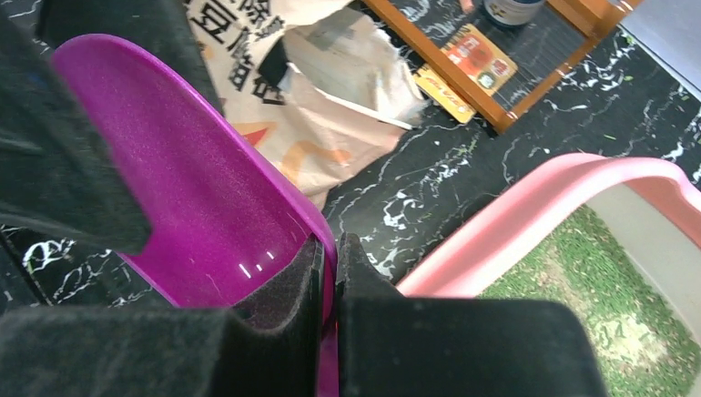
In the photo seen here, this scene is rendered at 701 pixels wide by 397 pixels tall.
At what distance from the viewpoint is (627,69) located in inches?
18.56

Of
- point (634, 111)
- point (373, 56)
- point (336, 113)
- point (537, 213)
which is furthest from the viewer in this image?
point (634, 111)

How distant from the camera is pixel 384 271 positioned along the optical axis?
1.325 feet

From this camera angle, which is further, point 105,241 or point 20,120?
point 105,241

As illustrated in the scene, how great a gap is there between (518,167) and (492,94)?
0.089 m

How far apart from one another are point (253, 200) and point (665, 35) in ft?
1.868

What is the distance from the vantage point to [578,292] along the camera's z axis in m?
0.399

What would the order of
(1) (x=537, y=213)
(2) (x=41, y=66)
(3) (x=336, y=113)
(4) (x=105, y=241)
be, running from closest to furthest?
(2) (x=41, y=66)
(4) (x=105, y=241)
(3) (x=336, y=113)
(1) (x=537, y=213)

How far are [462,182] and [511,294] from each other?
12.6 centimetres

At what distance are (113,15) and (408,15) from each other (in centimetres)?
39.8

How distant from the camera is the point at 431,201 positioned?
0.423 metres

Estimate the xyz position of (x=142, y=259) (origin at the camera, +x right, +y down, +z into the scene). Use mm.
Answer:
(-69, 20, 131)

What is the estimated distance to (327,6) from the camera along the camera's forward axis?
0.777ft

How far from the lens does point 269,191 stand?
13.2cm

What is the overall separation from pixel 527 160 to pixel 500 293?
15.3 cm

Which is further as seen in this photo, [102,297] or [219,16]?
[102,297]

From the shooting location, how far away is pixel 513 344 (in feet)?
0.106

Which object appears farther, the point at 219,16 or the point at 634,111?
the point at 634,111

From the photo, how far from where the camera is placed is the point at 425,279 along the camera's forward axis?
318mm

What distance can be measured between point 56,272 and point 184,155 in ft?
1.199

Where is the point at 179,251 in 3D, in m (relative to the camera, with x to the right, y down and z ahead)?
(-0.060, 0.019, 0.138)

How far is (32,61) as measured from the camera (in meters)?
0.080

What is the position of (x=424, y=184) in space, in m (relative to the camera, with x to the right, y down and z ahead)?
(0.080, -0.015, 0.427)
